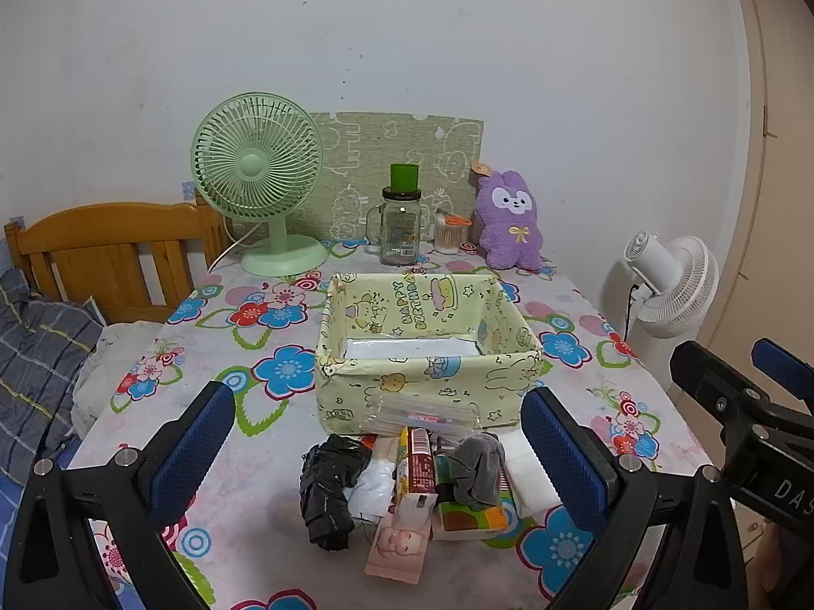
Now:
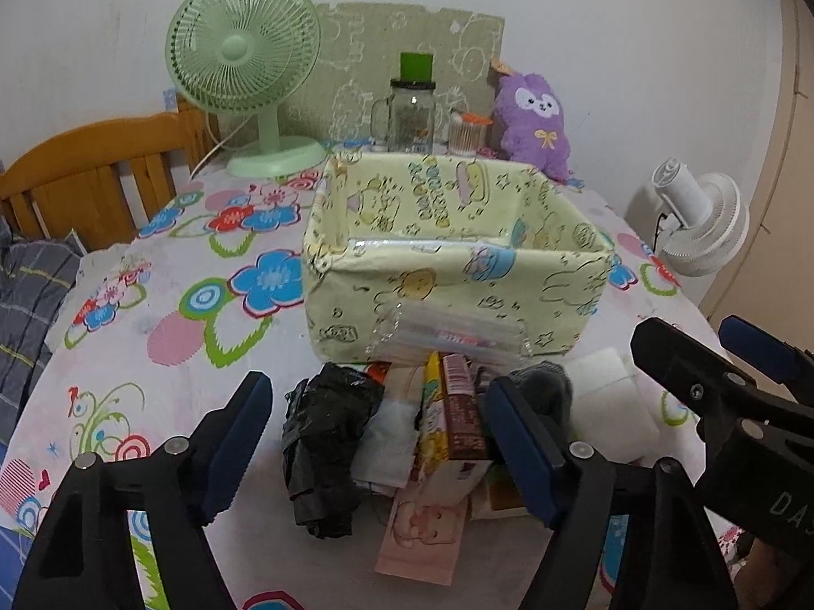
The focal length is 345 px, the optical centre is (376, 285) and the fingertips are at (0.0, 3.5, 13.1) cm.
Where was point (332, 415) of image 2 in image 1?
[336, 468]
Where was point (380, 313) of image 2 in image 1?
[369, 401]
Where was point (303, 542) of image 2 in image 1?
[314, 555]
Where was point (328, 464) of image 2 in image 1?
[333, 499]
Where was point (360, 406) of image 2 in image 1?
[355, 463]
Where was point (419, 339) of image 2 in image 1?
[396, 418]
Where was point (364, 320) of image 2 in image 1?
[357, 406]
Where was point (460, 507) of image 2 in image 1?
[424, 531]
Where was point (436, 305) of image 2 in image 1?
[407, 396]
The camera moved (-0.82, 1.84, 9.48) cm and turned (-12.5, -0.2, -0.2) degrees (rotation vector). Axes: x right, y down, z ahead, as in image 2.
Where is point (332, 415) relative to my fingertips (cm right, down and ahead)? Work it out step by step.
In image 1: (336, 468)
Lens distortion: too large to triangulate
Depth by eye ≈ 17.0 cm
Right of the camera ≈ -2.3 cm
Down from the camera ≈ 6.8 cm
From the fingertips = (right, down, depth) − fingertips = (-2.3, 6.8, 17.0) − (0.0, 3.5, 13.1) = (-2.3, 3.3, 3.9) cm
If I closed now, would that point be between the fingertips? no
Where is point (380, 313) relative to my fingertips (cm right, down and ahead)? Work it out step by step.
In image 1: (369, 401)
Lens distortion: too large to triangulate
Depth by eye ≈ 20.2 cm
Right of the camera = (x − centre x) × depth ÷ focal length = (380 − 376) × 20.2 ÷ 345 = 0.2 cm
Down from the camera = (y − centre y) × depth ÷ focal length = (313 − 285) × 20.2 ÷ 345 = 1.6 cm
From the fingertips = (right, down, depth) − fingertips = (0.2, 1.6, 20.2) − (0.0, 3.5, 13.1) = (0.2, -1.9, 7.1) cm
If I closed now, would that point be between the fingertips? no
